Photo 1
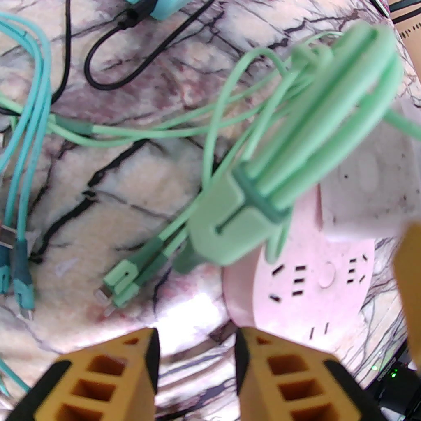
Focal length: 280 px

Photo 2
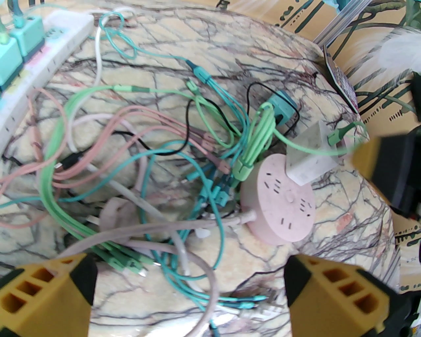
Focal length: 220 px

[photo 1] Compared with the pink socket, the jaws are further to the left in the image.
